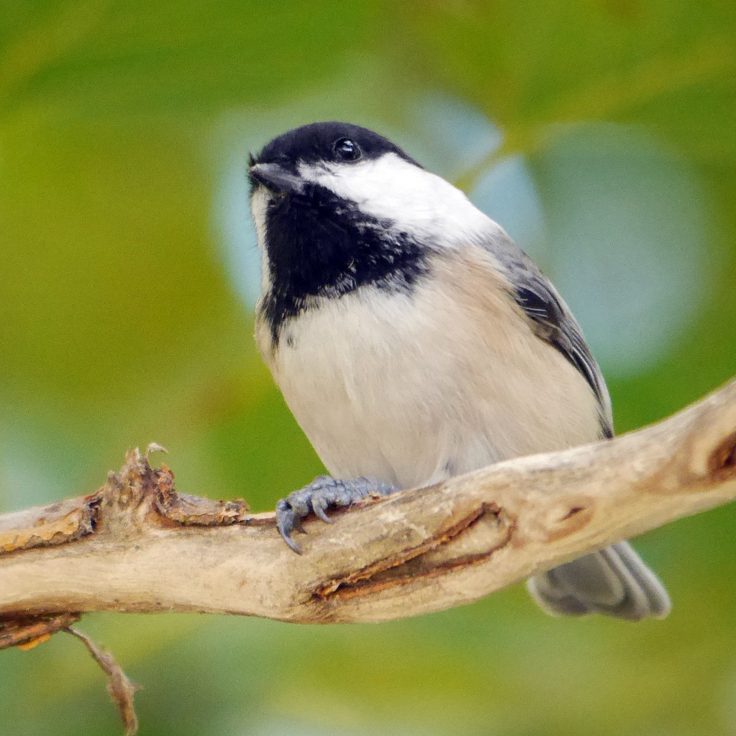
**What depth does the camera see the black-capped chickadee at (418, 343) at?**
approximately 191 millimetres

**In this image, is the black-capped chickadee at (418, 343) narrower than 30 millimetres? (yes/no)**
no

